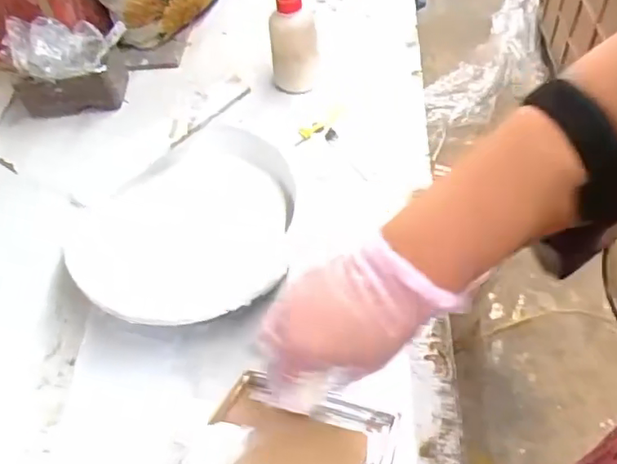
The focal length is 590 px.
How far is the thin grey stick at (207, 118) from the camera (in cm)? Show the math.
Opposite edges: (169, 146), (250, 89)
Real span ≈ 9.8 cm
Span in the image = √((250 − 169)² + (146 − 89)²) = 99 px
Depth = focal length × real span ÷ span in the image = 590 × 9.8 ÷ 99 = 58.4 cm
